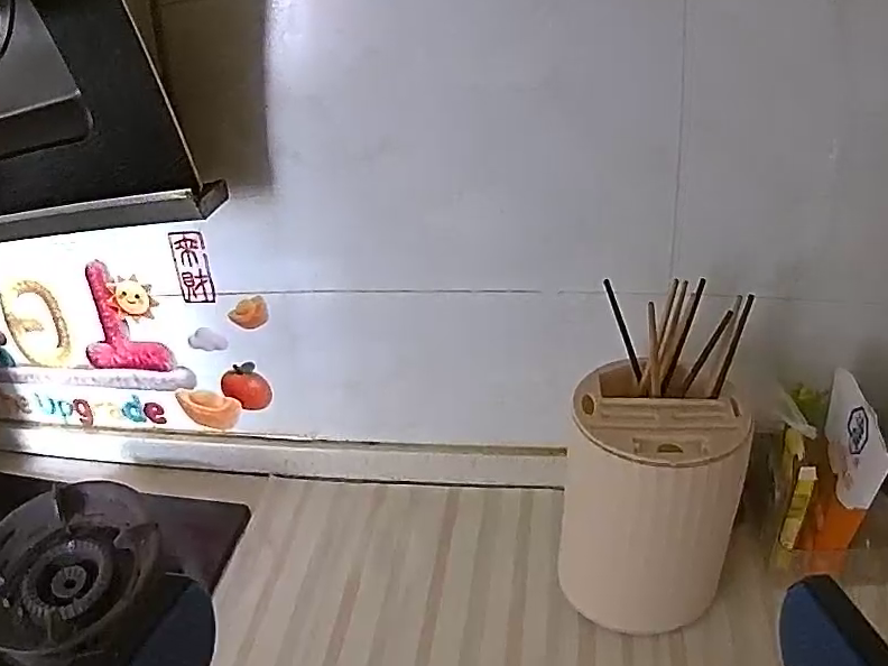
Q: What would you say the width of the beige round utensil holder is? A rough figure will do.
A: About 0.14 metres
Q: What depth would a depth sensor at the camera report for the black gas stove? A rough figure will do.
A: About 0.54 metres
